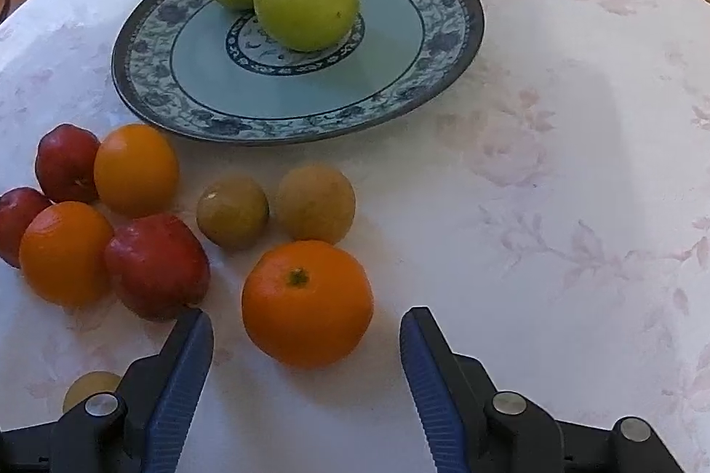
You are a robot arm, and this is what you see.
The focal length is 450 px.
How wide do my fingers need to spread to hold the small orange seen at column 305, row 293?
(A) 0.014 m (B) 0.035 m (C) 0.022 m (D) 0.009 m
(B)
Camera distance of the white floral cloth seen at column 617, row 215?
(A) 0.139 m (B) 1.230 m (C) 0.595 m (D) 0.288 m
(A)
